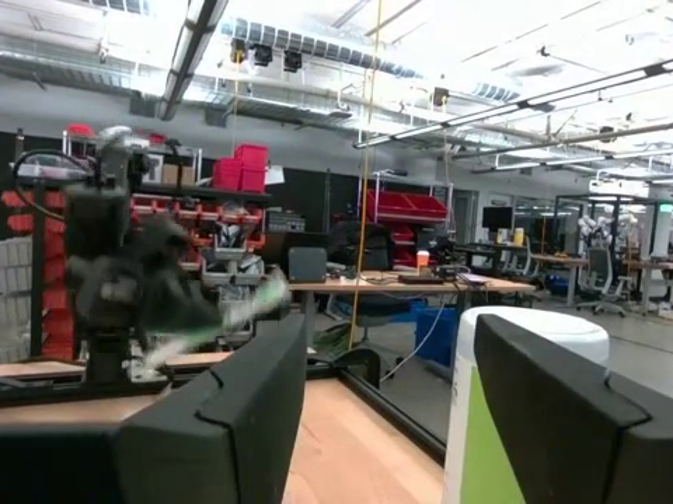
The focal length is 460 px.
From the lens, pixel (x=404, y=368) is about 350.0 centimeters away.
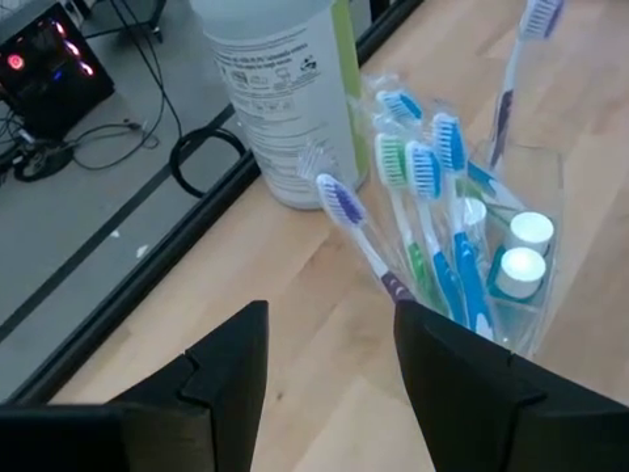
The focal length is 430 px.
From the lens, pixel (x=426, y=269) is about 24.7 centimeters away.
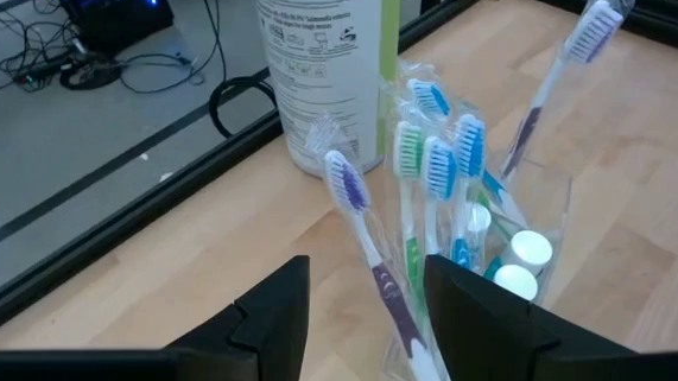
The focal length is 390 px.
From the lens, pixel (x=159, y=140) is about 163.0 centimeters away.
